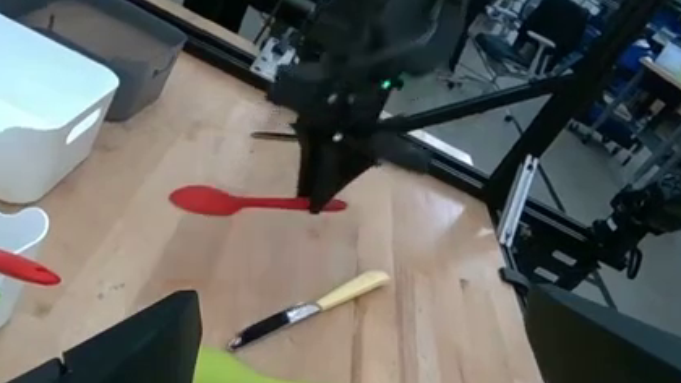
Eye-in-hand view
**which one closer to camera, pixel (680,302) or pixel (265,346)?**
Between pixel (680,302) and pixel (265,346), the one that comes first in depth is pixel (265,346).

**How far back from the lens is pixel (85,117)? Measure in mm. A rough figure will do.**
From where the picture was taken, pixel (85,117) is about 421 millimetres away.

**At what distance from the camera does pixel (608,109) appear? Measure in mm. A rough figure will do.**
From the lens, pixel (608,109) is about 4754 millimetres away.

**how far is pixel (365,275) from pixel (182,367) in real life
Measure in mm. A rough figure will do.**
The vector from pixel (182,367) to pixel (365,275) has a length of 448 millimetres.

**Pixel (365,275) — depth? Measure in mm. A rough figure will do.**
Judging by eye, pixel (365,275) is 535 millimetres from the camera.

